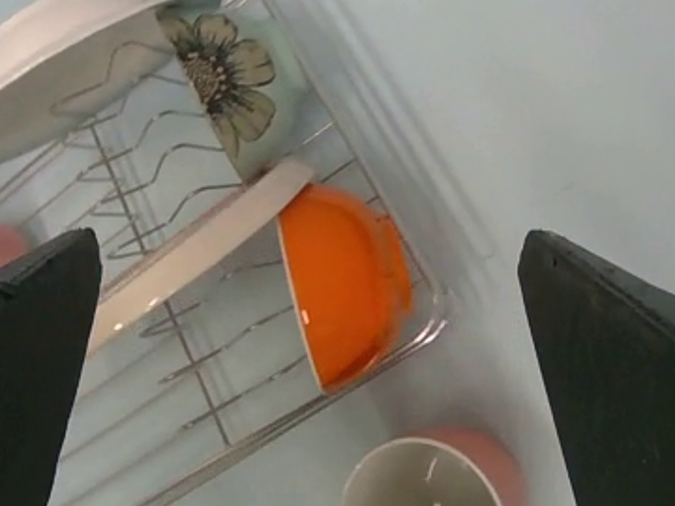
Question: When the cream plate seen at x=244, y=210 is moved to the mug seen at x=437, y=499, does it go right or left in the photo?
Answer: right

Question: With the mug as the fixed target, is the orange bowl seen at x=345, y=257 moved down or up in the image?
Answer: down

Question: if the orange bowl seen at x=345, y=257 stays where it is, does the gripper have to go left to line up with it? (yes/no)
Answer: no

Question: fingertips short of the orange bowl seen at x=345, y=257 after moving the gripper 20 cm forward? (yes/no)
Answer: no

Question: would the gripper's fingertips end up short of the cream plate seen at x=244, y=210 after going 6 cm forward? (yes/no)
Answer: yes

